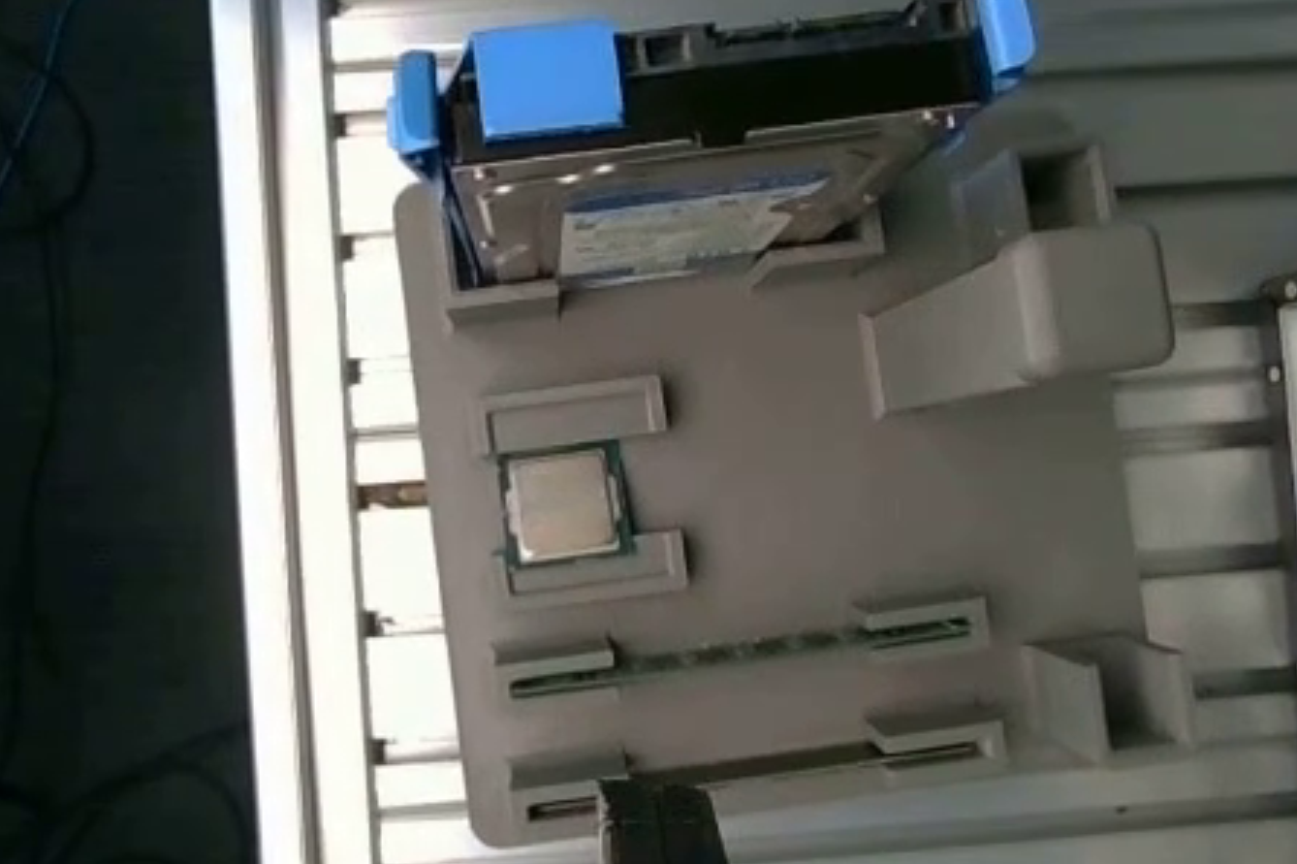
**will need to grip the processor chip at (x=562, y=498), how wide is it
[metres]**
0.034 metres.

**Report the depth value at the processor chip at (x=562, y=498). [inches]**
13.6 inches.

